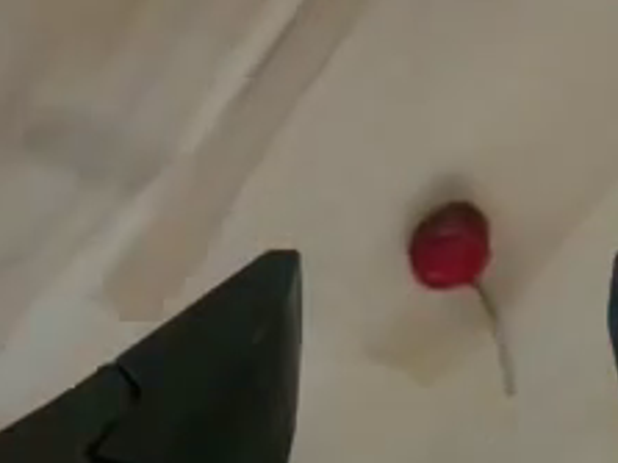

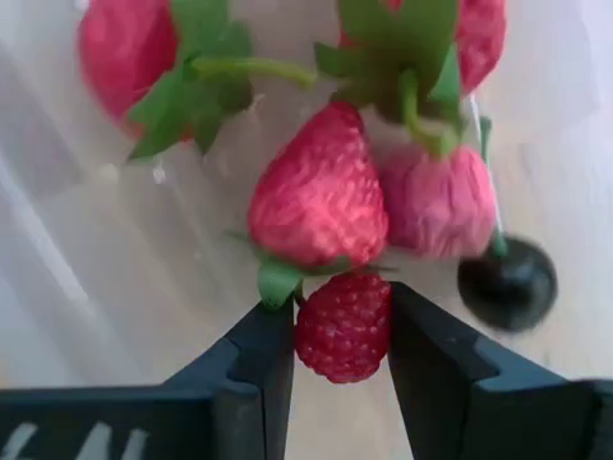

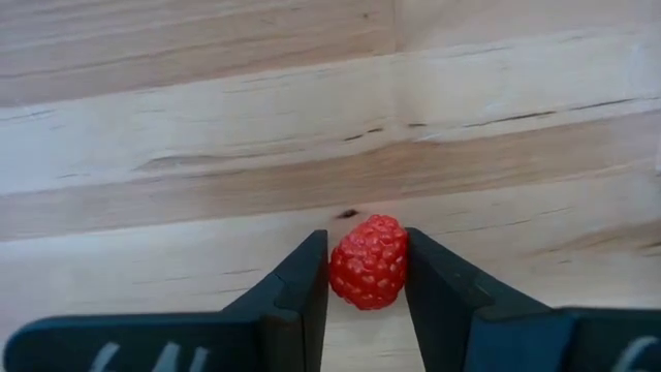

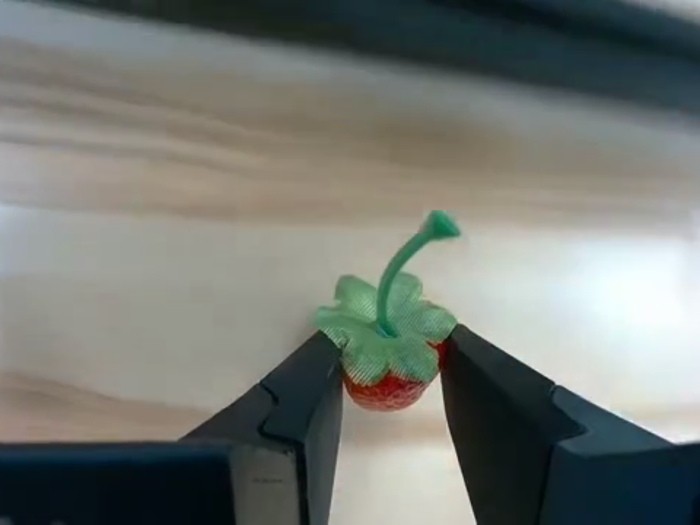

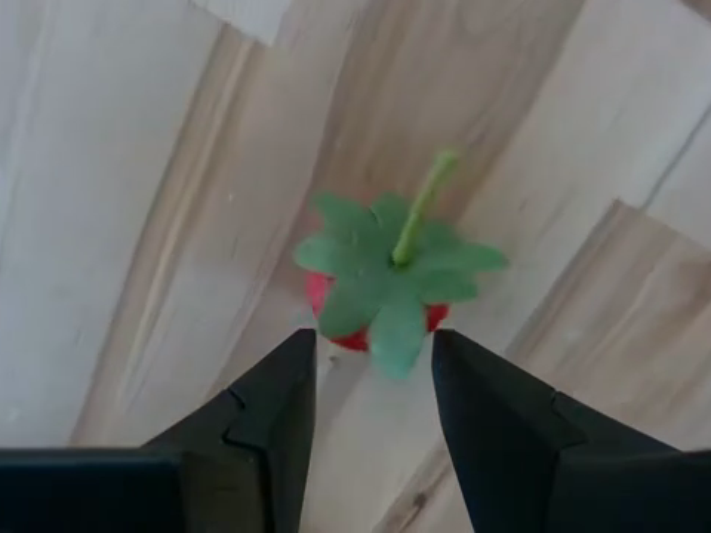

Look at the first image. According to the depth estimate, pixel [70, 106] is two hundred fourteen millimetres from the camera.
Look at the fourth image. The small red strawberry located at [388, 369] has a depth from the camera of one hundred two millimetres.
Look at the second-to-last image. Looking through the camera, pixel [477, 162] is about one hundred ten millimetres away.
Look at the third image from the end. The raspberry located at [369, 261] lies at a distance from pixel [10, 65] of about one hundred twenty-five millimetres.
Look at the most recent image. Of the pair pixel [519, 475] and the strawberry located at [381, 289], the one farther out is the strawberry located at [381, 289].
